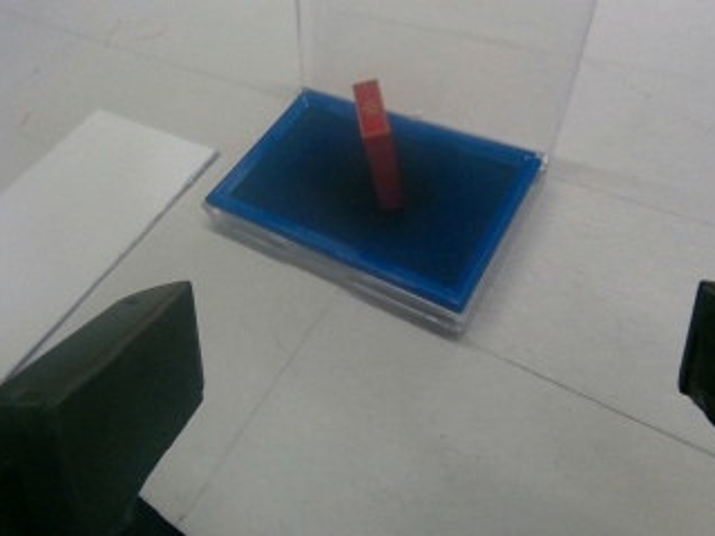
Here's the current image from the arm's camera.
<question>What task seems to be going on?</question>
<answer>The robot seems to be using a red stamp-like block with an ink pad, perhaps to stamp the white paper or card nearby.</answer>
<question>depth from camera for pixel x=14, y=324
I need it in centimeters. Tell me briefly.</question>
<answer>Pixel x=14, y=324 lies at roughly 23.7 cm from the camera.</answer>
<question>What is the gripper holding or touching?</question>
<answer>The gripper isn't holding or touching anything.</answer>
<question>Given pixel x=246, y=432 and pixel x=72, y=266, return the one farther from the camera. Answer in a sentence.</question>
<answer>Checking pixel x=246, y=432 against pixel x=72, y=266, the farther from the camera turns out to be pixel x=72, y=266.</answer>
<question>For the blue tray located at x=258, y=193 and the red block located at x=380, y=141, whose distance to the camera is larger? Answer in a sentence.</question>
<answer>Of the two, the blue tray located at x=258, y=193 and the red block located at x=380, y=141, the farther is the blue tray.</answer>
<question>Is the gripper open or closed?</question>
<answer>Wide open.</answer>
